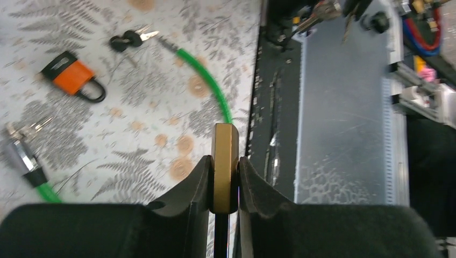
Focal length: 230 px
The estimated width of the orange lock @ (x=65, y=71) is 4 cm.
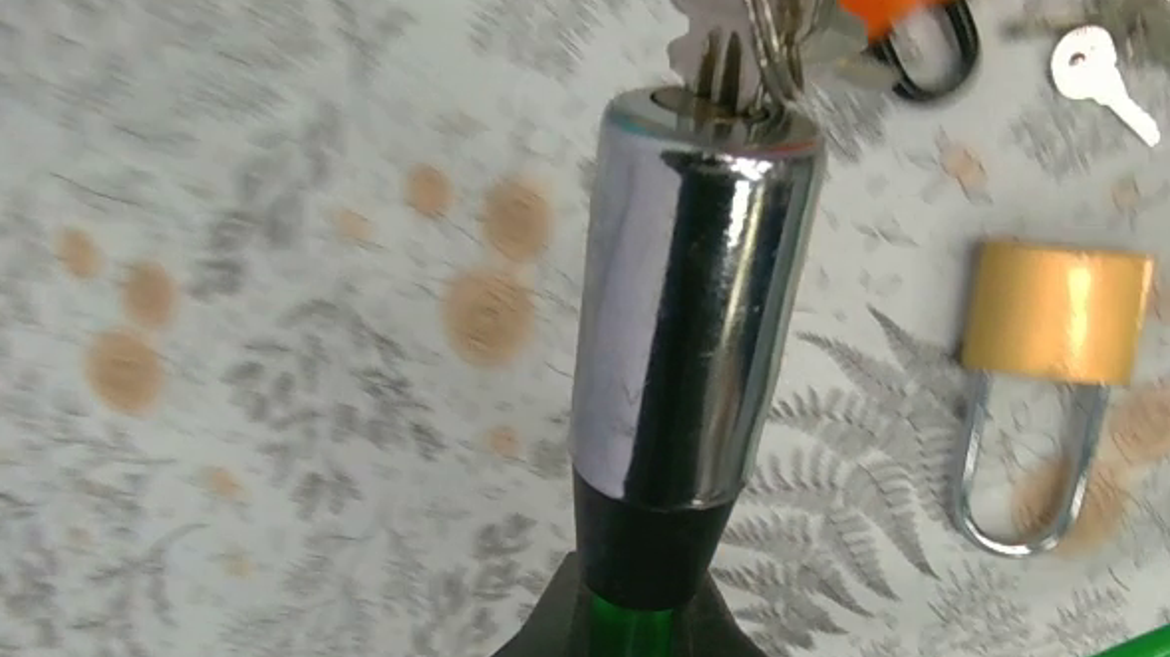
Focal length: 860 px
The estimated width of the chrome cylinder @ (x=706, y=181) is 2 cm.
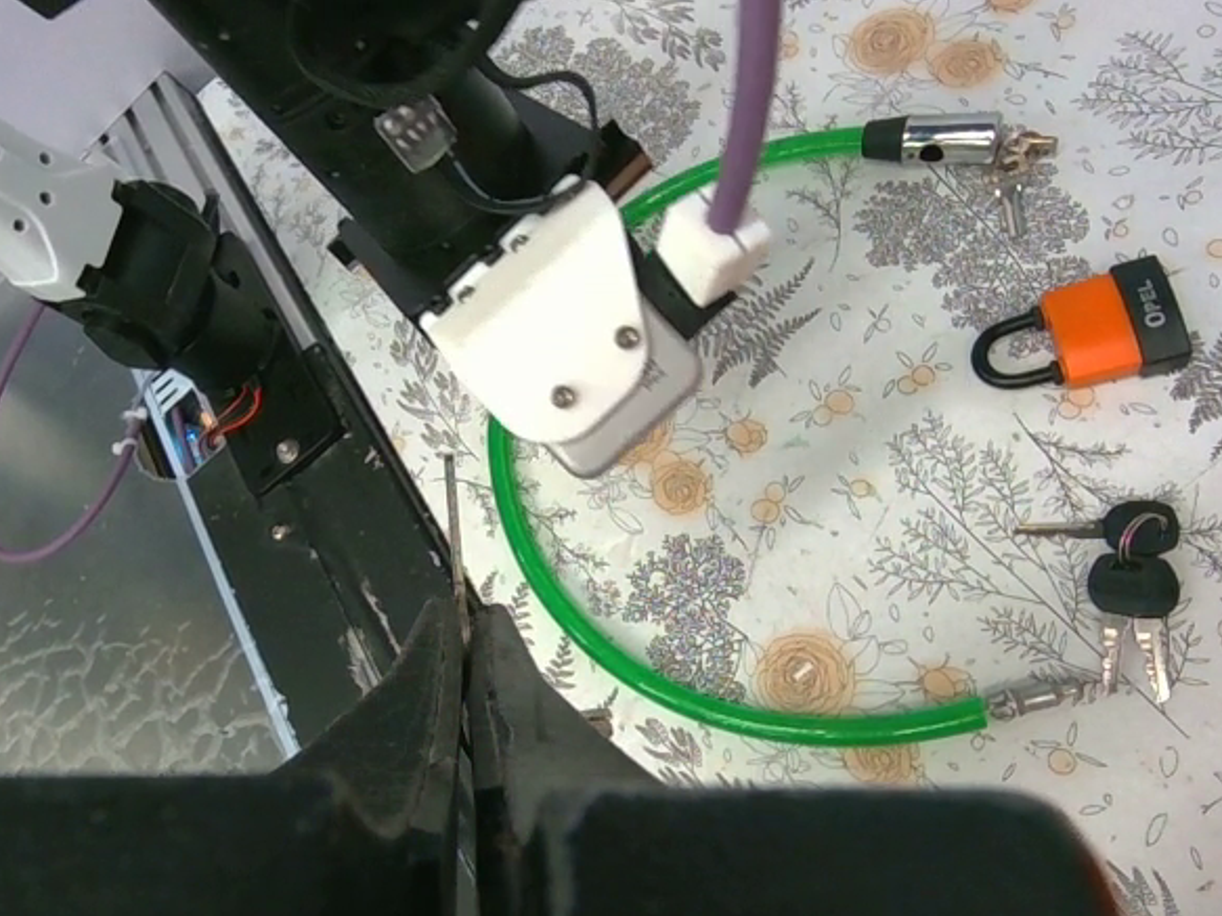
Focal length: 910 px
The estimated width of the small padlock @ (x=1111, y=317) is 4 cm.
